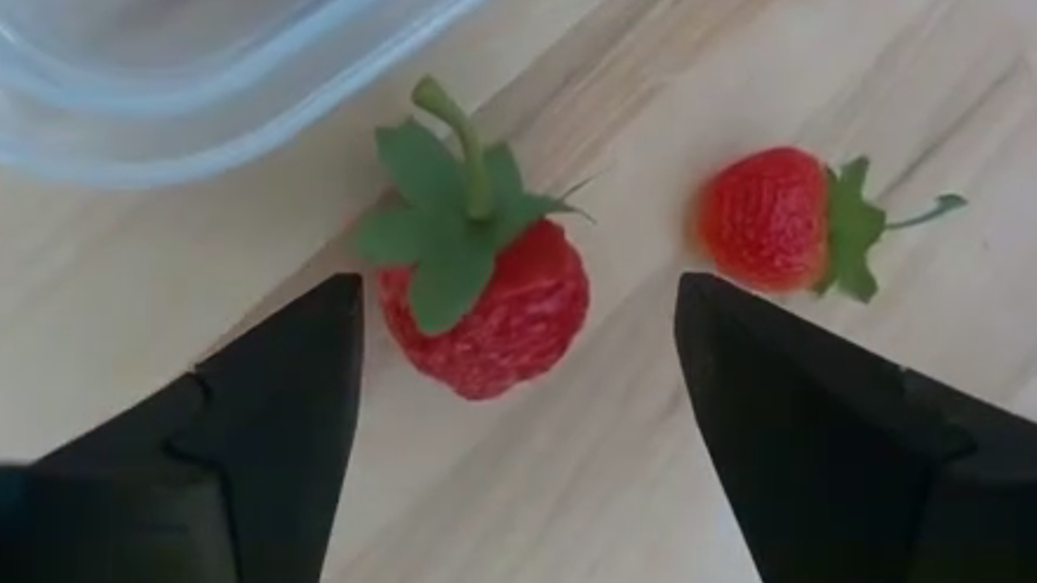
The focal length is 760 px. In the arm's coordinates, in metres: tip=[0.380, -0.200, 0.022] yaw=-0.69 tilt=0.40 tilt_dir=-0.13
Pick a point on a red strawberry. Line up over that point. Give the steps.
Red strawberry: at (487, 297)
Spot straight below the gripper: (523, 310)
Offset right in the picture ≈ -0.004 m
Offset up in the picture ≈ 0.002 m
Picture right, in the arm's axes = (cos(yaw), sin(yaw)) = (cos(-0.69), sin(-0.69)) = (0.771, -0.637)
Picture up, in the arm's axes = (-sin(yaw), cos(yaw)) = (0.637, 0.771)
Move = offset right × picture right + offset up × picture up = -0.004 × (0.771, -0.637) + 0.002 × (0.637, 0.771) = (-0.002, 0.004) m
Goal = tip + move = (0.380, -0.200) + (-0.002, 0.004) = (0.378, -0.196) m
Length of the move = √((-0.002)² + 0.004²) = 0.004 m
Lined up before moving (within 0.02 m)? 0.004 < 0.02, so yes
